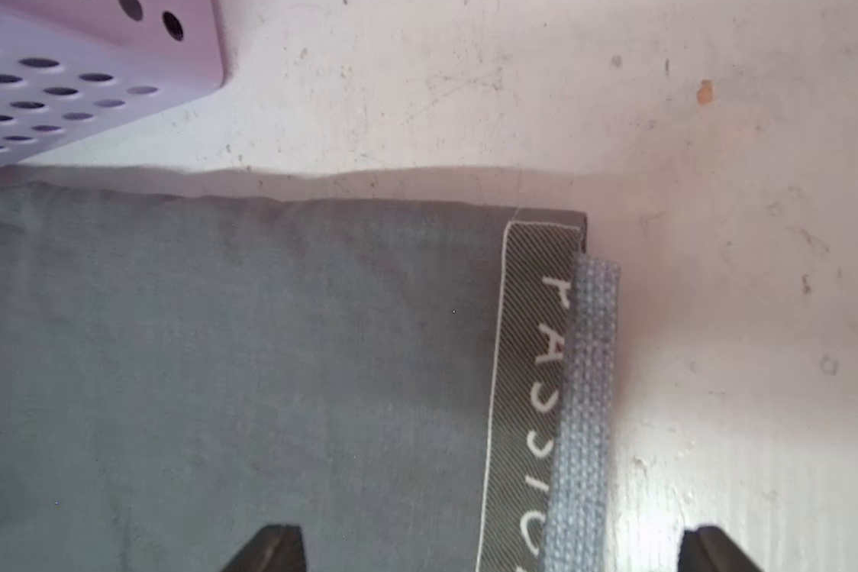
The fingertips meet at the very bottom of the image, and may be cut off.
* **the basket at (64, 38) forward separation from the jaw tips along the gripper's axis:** 77 mm
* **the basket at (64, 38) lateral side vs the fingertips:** left
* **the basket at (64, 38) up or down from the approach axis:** up
